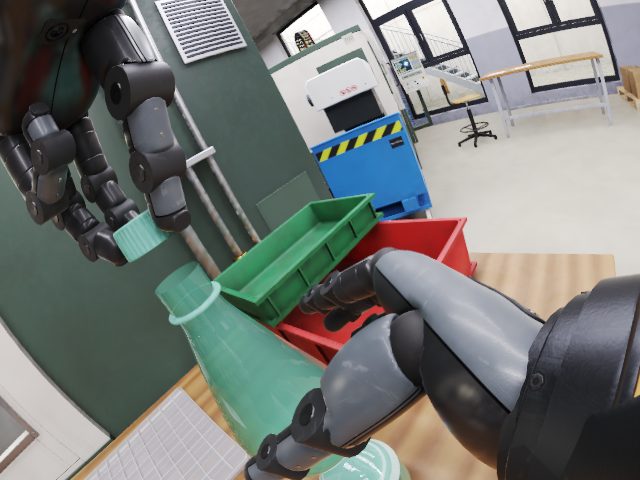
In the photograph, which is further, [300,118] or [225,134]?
[300,118]

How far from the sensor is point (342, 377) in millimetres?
85

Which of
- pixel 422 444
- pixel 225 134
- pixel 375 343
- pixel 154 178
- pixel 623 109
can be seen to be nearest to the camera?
pixel 375 343

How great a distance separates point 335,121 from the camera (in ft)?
8.469

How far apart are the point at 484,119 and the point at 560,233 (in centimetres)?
397.4

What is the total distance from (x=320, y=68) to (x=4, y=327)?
370.9 centimetres

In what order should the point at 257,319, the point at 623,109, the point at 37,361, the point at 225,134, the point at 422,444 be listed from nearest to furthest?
1. the point at 422,444
2. the point at 257,319
3. the point at 37,361
4. the point at 225,134
5. the point at 623,109

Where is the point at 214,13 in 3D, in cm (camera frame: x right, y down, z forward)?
(-35.5, -76.2, 77.4)

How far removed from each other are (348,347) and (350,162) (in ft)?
7.462

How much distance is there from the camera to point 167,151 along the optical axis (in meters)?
0.108

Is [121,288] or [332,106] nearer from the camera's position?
[121,288]

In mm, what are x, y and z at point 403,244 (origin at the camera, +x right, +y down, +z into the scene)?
(166, 9, 587)

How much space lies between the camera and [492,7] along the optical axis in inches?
137.33

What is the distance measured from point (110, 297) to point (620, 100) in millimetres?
5900

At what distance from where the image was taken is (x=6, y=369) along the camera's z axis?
1.351 ft

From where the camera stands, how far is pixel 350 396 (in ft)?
0.269

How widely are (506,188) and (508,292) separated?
233.6 cm

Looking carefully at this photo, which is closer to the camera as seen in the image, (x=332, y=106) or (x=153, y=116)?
(x=153, y=116)

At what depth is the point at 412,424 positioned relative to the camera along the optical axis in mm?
315

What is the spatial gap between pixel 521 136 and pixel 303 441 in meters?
4.217

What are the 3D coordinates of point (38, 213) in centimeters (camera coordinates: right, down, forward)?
(-12.3, -1.2, 9.1)

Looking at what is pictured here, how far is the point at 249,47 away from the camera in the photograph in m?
0.889

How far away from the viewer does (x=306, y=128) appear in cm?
367.7
